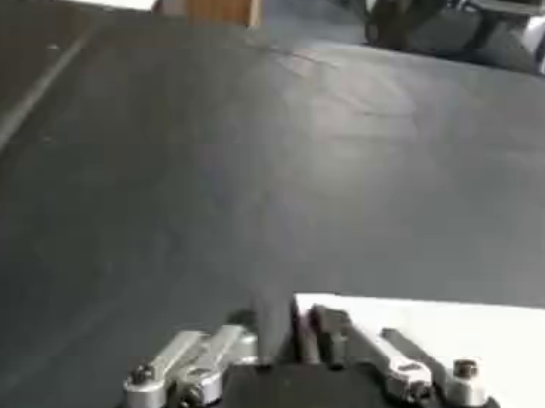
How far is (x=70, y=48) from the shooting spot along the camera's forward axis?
15.49 inches

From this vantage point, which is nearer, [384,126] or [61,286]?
[61,286]

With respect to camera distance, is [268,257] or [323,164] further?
[323,164]

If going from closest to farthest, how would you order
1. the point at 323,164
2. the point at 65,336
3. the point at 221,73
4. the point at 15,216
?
the point at 65,336
the point at 15,216
the point at 323,164
the point at 221,73

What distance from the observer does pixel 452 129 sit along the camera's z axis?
15.42 inches

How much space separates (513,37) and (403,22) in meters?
0.342

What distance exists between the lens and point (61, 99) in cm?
33.8

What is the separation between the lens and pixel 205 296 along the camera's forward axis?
235 millimetres

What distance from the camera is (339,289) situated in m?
0.252

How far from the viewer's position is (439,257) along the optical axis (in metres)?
0.280

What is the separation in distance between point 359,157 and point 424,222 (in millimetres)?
68

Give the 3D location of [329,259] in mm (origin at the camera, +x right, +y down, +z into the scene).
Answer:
(31, 30, 266)

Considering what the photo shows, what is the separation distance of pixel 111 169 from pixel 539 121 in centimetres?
35.6

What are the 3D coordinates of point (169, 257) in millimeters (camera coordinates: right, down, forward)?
(-52, 28, 249)

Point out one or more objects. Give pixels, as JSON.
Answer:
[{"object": "cloth", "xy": [535, 380]}]

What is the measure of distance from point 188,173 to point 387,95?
0.202 m

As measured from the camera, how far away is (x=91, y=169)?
289 mm

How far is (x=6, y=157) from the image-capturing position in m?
0.285
